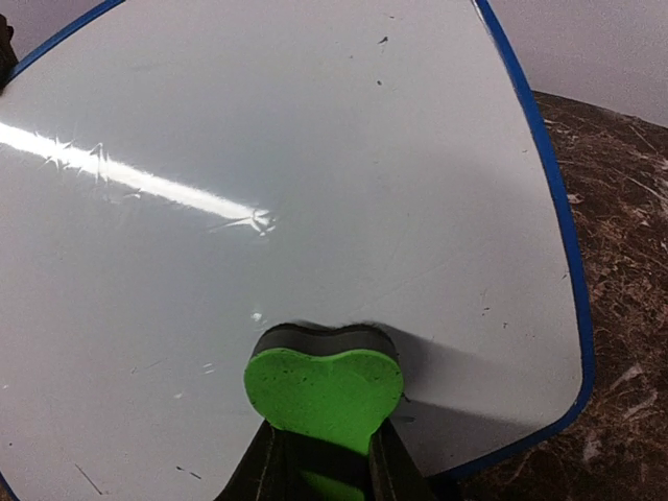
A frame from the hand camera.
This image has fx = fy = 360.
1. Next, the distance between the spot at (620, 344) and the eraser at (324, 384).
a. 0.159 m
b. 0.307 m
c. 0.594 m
a
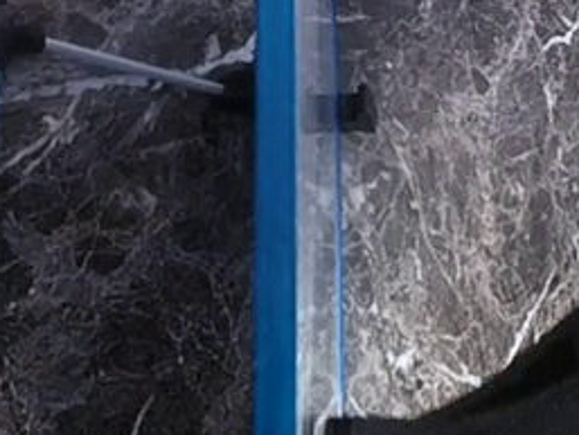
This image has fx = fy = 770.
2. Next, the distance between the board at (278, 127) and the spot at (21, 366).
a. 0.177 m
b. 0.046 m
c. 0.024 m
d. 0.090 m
a
